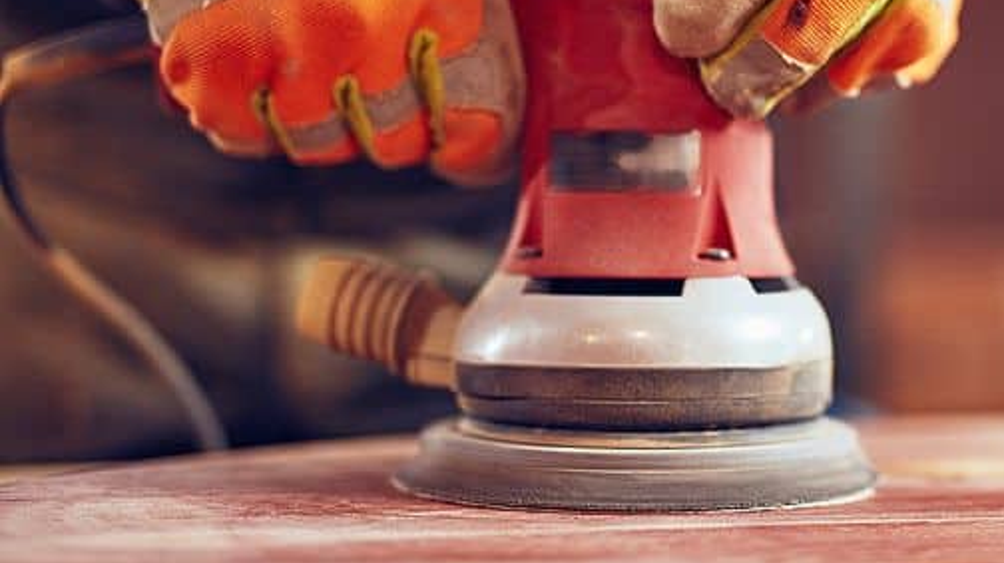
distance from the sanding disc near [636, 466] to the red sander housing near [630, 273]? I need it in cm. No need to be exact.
about 6cm

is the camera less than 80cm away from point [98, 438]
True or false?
false

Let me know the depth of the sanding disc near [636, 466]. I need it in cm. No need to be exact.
about 83cm

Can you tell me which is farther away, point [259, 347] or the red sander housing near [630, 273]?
point [259, 347]

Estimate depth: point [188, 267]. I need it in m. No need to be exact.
about 1.17m

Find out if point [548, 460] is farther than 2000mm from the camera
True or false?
false

